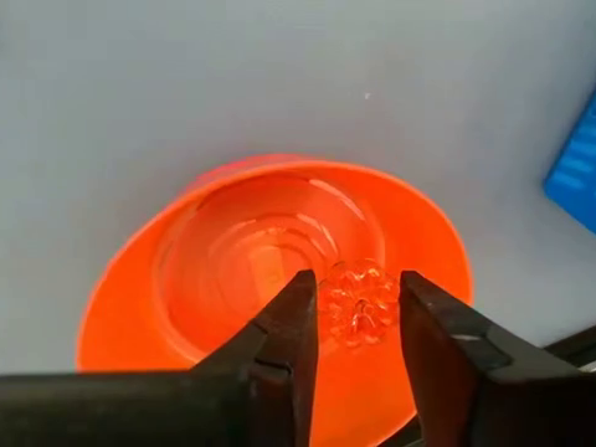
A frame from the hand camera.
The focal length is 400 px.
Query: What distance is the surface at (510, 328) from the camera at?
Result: about 8.2 inches
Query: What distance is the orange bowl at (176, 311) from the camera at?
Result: about 5.9 inches
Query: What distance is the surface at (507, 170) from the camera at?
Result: about 6.5 inches
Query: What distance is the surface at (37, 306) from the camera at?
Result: about 5.7 inches
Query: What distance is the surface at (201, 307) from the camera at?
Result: about 6.1 inches
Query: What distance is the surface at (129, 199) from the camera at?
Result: about 5.4 inches
